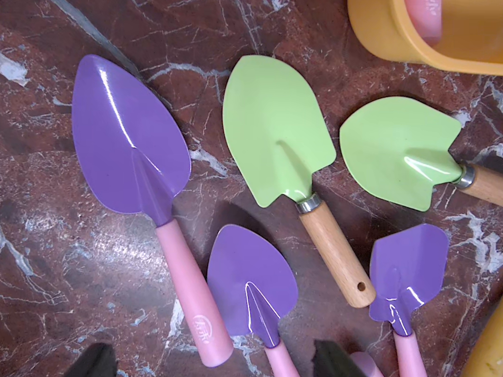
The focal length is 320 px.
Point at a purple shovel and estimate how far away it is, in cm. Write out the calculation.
Pixel: (128, 137)
Edges: (84, 57), (231, 352)
Size in pixels = sqrt((231 - 84)**2 + (352 - 57)**2) = 330 px
Actual size ~ 21.0 cm
Depth = focal length * actual size / size in pixels = 320 * 21.0 / 330 = 20.4 cm
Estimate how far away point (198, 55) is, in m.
0.215
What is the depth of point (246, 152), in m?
0.225
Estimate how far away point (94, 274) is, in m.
0.238
